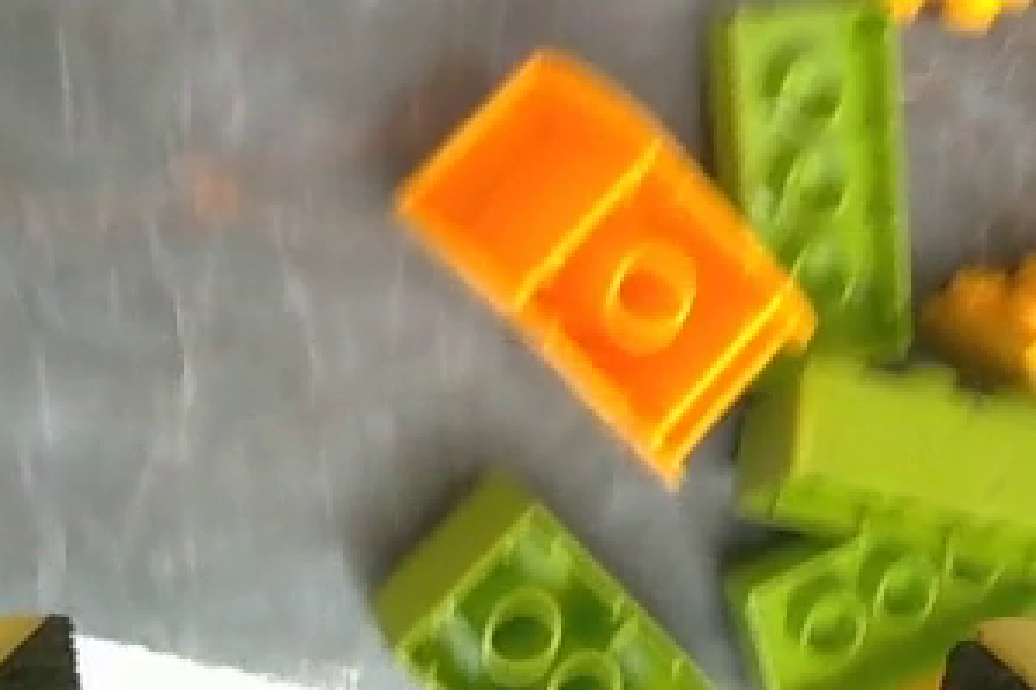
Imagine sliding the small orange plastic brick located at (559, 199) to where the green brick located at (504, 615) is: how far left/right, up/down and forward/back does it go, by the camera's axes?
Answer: 0.008 m to the left, 0.066 m down, 0.023 m forward
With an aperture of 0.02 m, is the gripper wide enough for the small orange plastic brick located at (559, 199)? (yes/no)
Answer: no
